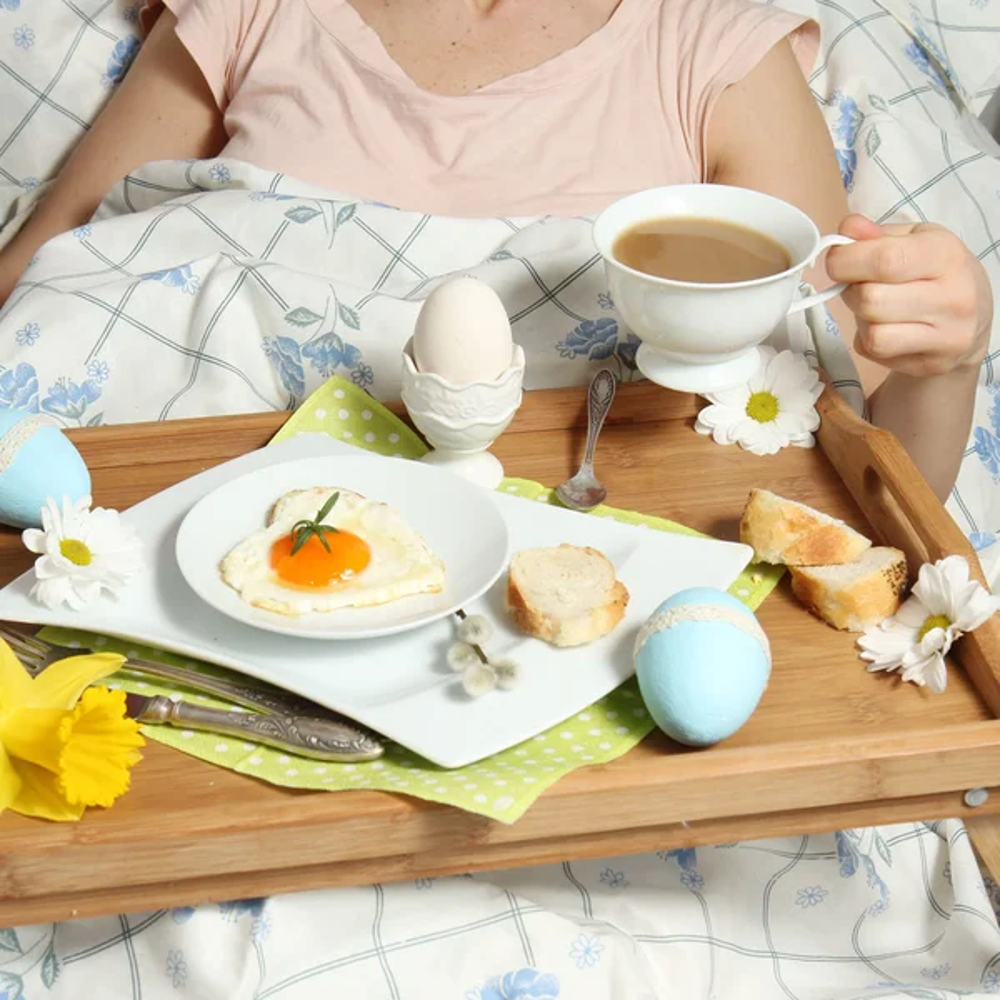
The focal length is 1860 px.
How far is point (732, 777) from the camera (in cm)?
67.2
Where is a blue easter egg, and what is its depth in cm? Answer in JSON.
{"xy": [702, 665], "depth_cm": 67.6}
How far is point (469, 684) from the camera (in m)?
0.686
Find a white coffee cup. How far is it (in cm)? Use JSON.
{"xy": [707, 310], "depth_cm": 78.5}
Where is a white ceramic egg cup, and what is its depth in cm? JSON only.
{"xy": [464, 417], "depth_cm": 79.7}
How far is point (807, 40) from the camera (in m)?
1.096
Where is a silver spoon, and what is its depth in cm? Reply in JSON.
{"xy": [595, 419], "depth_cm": 85.1}
